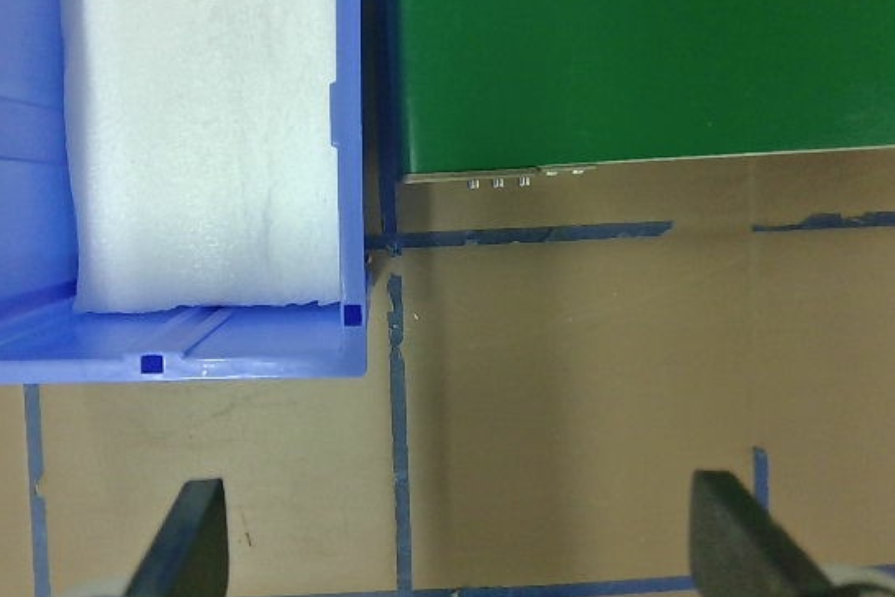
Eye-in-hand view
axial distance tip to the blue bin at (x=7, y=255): 9.5 inches
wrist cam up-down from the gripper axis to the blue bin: 0.5 inches up
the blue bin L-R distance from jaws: 8.5 inches to the left
